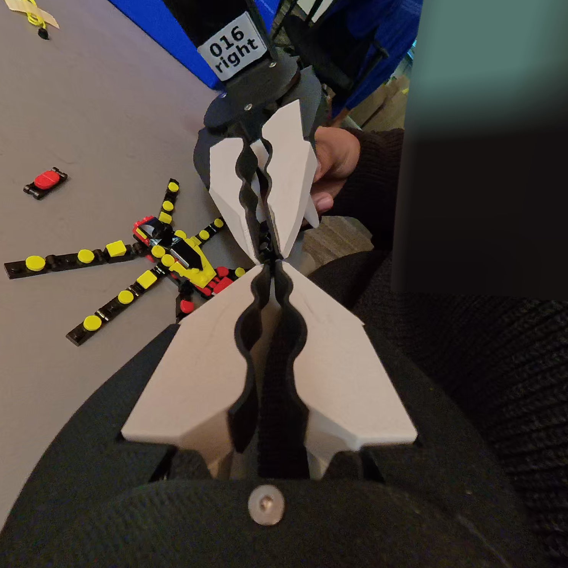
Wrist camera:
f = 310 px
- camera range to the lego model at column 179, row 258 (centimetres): 20
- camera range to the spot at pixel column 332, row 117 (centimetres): 250
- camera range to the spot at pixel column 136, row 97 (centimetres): 29
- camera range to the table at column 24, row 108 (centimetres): 21
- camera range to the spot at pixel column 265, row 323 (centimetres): 25
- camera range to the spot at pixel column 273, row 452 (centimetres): 18
